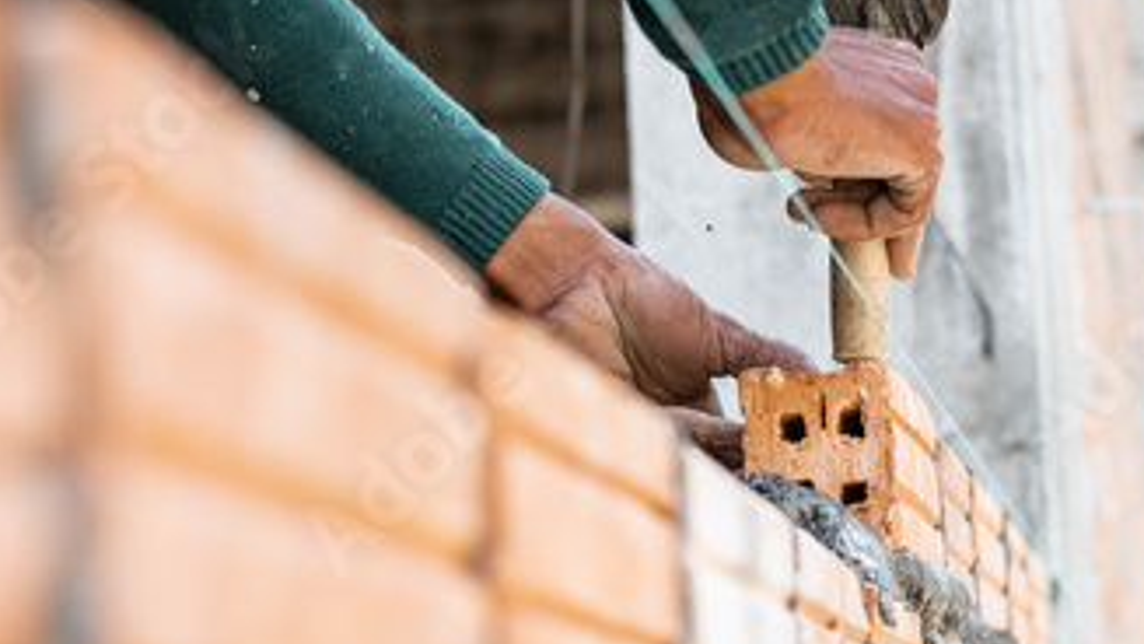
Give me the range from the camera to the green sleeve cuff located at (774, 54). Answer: 181 cm
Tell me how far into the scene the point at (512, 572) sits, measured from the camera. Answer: 137 cm
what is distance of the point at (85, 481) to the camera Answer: 115 cm
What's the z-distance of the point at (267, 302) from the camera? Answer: 122 cm
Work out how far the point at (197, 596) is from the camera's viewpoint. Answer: 118 cm
